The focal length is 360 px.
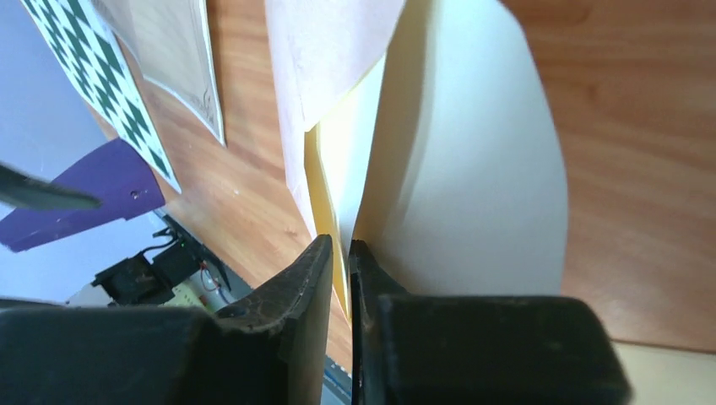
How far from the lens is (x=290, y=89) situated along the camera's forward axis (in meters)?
0.164

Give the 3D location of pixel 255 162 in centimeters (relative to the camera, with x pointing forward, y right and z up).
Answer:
(25.4, -6.9, 2.7)

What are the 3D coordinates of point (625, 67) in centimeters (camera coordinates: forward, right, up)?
(8.1, 6.1, 3.0)

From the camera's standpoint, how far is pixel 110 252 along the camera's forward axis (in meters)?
0.832

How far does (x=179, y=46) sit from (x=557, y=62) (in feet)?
0.753

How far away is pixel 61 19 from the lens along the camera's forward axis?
16.18 inches

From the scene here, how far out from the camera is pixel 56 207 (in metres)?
0.264

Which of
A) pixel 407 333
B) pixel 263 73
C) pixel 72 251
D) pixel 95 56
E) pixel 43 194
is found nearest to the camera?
pixel 407 333

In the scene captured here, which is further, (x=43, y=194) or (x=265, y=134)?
(x=43, y=194)

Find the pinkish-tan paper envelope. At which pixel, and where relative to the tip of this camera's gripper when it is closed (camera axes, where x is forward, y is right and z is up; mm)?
(329, 58), offset (-13, -3, 71)

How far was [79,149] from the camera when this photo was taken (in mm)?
710

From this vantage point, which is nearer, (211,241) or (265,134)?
(265,134)

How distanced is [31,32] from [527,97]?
79.8cm

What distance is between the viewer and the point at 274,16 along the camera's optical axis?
150 mm

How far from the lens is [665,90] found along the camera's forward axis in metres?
0.078

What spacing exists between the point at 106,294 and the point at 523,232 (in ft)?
1.969

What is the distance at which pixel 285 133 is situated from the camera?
0.189 meters

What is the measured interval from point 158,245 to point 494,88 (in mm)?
681
